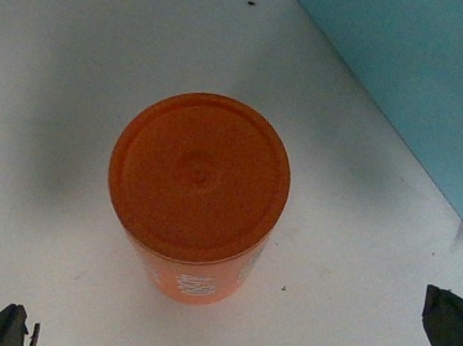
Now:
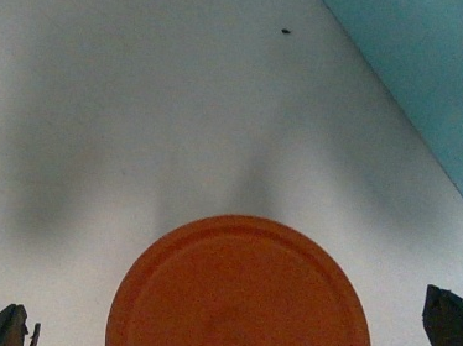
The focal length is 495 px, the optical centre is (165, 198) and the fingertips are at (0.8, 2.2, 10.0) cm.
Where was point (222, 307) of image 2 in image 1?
[187, 151]
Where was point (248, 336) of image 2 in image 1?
[206, 169]
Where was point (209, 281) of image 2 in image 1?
[179, 136]
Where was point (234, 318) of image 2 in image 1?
[196, 158]
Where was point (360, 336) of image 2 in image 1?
[284, 168]
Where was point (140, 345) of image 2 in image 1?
[131, 176]
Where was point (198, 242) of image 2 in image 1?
[172, 112]
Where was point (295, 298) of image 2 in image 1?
[239, 146]
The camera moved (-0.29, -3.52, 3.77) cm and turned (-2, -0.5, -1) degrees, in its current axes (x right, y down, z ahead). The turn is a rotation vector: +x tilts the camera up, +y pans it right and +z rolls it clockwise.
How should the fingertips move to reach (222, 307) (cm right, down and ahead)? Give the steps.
In image 1: (187, 151)
Lens distortion: small
With the camera's turn undone = (187, 151) rotated by (2, 0.5, 1) degrees = (192, 134)
Shift in y = 134 − 307 = -173 px
Pixels from centre = 134 − 198 = -64 px
Depth = (focal length × move down − pixels from centre × move ahead) ÷ shift = (495 × (-3.52) − (-64) × 3.77) ÷ (-173) = (-1742.4 − (-241.28)) ÷ (-173) = -1501.12 ÷ (-173) = 8.7 cm
Right of the camera = (x − centre x) × depth ÷ focal length = (222 − 165) × 8.7 ÷ 495 = 1.0 cm
Down from the camera = (y − centre y) × depth ÷ focal length = (307 − 198) × 8.7 ÷ 495 = 1.9 cm
From the fingertips = (right, down, depth) − fingertips = (1.0, 1.9, 8.7) − (0.8, 2.2, 10.0) = (0.2, -0.3, -1.3) cm
Between the fingers? yes
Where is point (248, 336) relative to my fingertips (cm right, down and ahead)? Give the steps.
In image 1: (206, 169)
Lens distortion: small
With the camera's turn undone = (206, 169) rotated by (2, 0.5, 1) degrees = (211, 152)
Shift in y = 152 − 336 = -184 px
Pixels from centre = 152 − 198 = -46 px
Depth = (focal length × move down − pixels from centre × move ahead) ÷ shift = (495 × (-3.52) − (-46) × 3.77) ÷ (-184) = (-1742.4 − (-173.42)) ÷ (-184) = -1568.98 ÷ (-184) = 8.5 cm
Right of the camera = (x − centre x) × depth ÷ focal length = (248 − 165) × 8.5 ÷ 495 = 1.4 cm
Down from the camera = (y − centre y) × depth ÷ focal length = (336 − 198) × 8.5 ÷ 495 = 2.4 cm
From the fingertips = (right, down, depth) − fingertips = (1.4, 2.4, 8.5) − (0.8, 2.2, 10.0) = (0.6, 0.2, -1.5) cm
Between the fingers? yes
